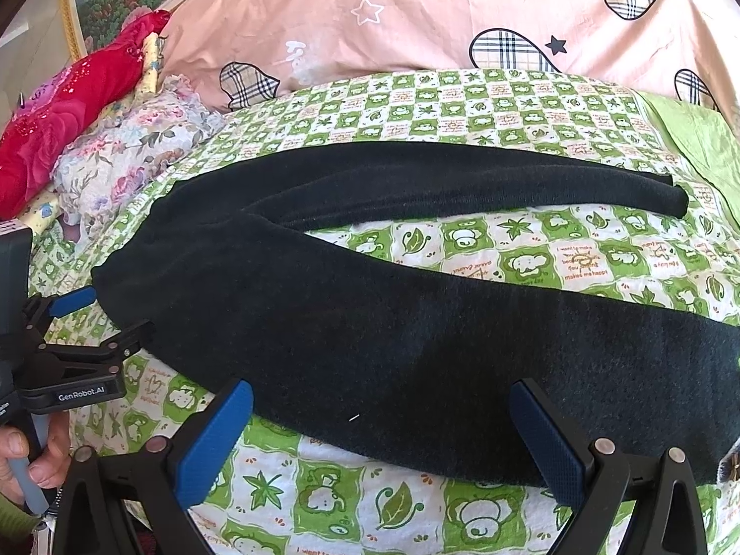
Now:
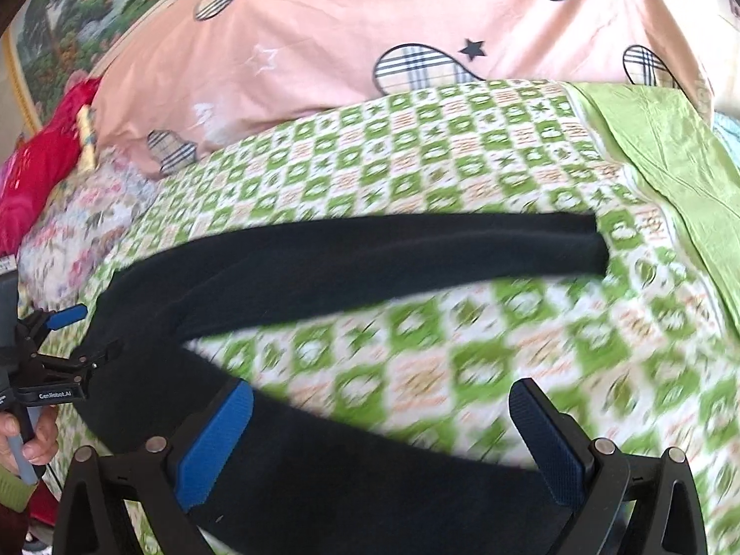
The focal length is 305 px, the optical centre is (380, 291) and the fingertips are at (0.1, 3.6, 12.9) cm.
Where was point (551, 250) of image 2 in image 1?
[653, 189]
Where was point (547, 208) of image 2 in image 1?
[633, 169]
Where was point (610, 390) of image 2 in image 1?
[707, 282]
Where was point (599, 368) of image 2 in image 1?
[696, 269]
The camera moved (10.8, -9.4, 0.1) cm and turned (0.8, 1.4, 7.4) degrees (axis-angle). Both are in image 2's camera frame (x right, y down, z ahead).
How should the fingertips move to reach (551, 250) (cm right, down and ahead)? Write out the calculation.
Same point in image 1: (653, 189)
Lens distortion: too large to triangulate
Depth by eye ≈ 19.4 cm
Right of the camera ≈ 12.4 cm
Down from the camera ≈ -2.9 cm
From the fingertips = (right, down, depth) - fingertips = (12.4, -2.9, 19.4) - (0.1, 3.6, 12.9) = (12.3, -6.5, 6.5) cm
Is that point where the fingertips would close? no
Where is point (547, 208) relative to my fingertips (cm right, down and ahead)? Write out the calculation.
Same point in image 1: (633, 169)
Lens distortion: too large to triangulate
Depth by eye ≈ 24.9 cm
Right of the camera ≈ 15.7 cm
Down from the camera ≈ -7.8 cm
From the fingertips = (right, down, depth) - fingertips = (15.7, -7.8, 24.9) - (0.1, 3.6, 12.9) = (15.6, -11.4, 12.0) cm
Is that point where the fingertips would close? no
